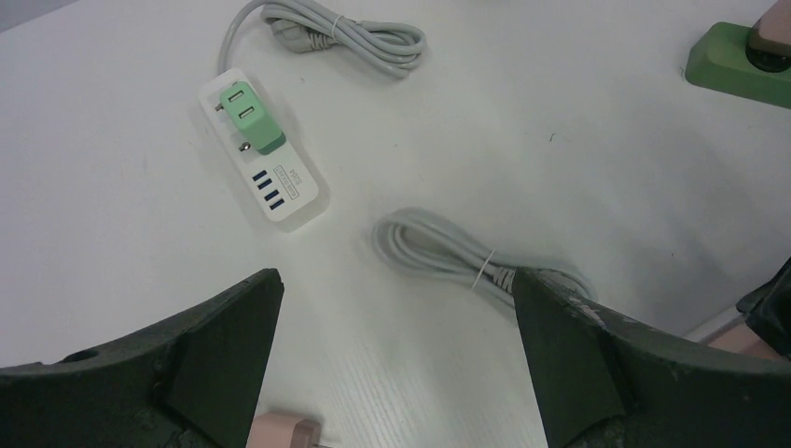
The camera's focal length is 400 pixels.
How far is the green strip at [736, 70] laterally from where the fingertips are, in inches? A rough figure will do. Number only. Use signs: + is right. 11
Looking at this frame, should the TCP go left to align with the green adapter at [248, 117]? yes
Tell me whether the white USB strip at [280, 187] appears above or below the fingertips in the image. above
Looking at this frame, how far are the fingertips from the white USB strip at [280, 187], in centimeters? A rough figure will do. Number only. 21
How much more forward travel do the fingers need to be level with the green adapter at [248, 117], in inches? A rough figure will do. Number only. 7
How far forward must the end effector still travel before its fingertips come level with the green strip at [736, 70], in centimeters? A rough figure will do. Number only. 23
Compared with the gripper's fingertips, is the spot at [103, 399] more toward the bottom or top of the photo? bottom
